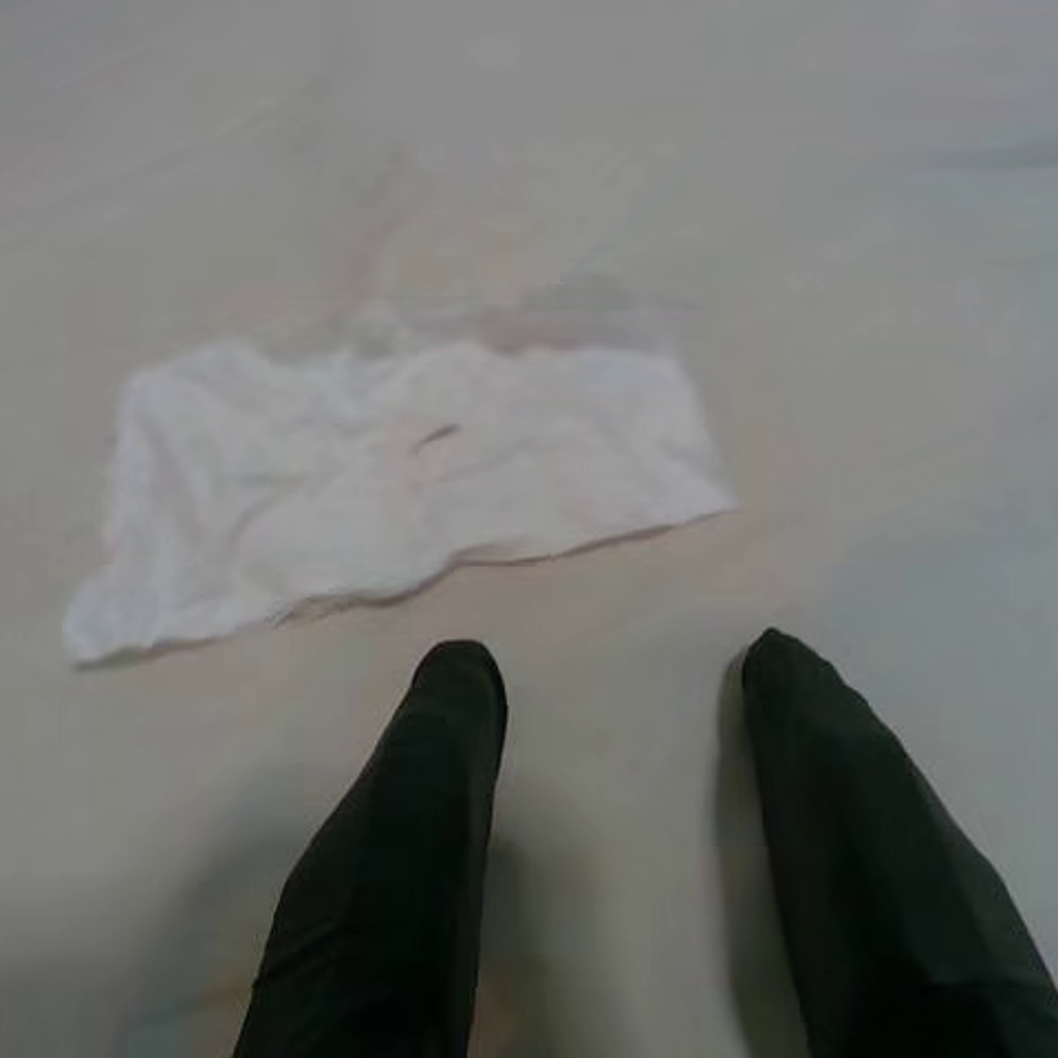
object length the white tissue near (386, 486) (inches) ... 3.2
